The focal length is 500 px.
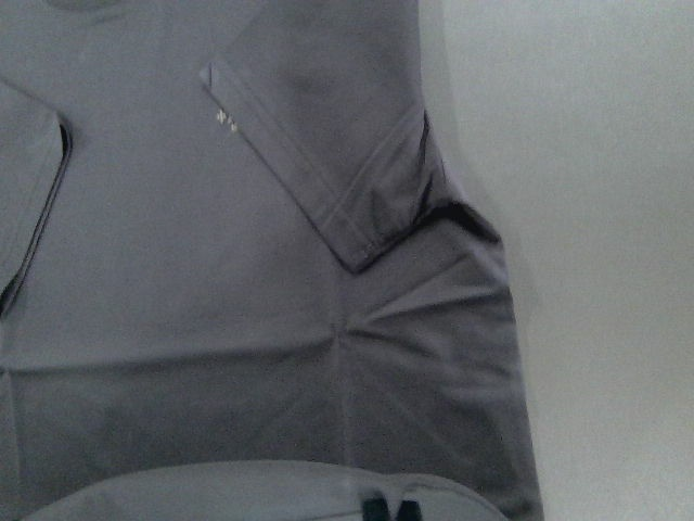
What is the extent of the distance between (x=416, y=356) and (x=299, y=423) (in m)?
0.088

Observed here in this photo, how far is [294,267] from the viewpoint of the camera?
32.3 cm

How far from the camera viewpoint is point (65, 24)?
37.9cm

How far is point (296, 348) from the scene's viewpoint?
32.3cm

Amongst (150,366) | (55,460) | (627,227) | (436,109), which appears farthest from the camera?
(55,460)

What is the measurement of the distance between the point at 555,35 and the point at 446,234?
12.5 cm

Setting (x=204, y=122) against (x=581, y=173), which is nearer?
(x=581, y=173)

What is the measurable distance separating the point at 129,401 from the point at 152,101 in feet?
0.706

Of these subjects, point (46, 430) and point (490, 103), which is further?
point (46, 430)

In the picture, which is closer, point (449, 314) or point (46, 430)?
point (449, 314)

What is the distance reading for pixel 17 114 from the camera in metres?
0.395

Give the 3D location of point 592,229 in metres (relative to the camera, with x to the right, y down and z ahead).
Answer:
(0.133, -0.016, 0.273)

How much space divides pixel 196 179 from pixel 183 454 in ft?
0.623

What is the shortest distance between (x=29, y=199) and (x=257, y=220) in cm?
20.2

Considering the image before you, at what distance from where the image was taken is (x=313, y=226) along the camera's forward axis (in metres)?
0.320

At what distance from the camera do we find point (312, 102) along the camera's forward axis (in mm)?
318

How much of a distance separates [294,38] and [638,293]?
0.253 m

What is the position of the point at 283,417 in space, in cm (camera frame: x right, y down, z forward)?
(-4.2, 10.3, 32.5)

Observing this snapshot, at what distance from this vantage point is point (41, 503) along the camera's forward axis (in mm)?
388

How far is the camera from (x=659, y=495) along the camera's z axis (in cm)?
26.4

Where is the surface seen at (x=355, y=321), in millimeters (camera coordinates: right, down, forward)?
(4, 40, 315)

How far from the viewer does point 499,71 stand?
0.937 ft

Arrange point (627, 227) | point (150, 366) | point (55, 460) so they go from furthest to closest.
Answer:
point (55, 460), point (150, 366), point (627, 227)
